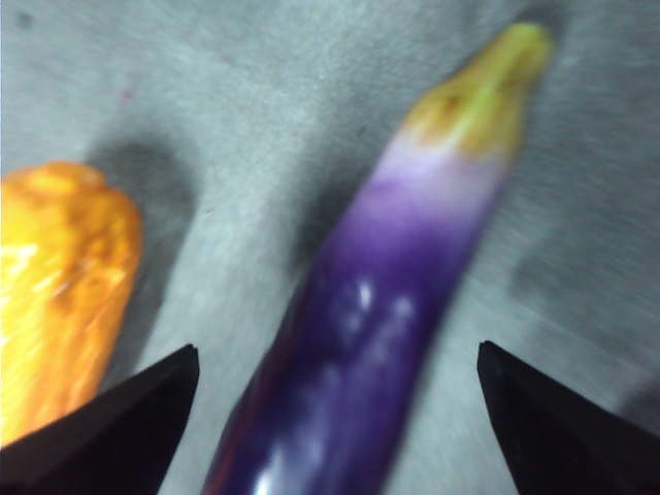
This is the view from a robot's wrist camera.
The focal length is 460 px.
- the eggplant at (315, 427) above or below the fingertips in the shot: below
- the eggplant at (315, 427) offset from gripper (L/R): left: 0.7 cm
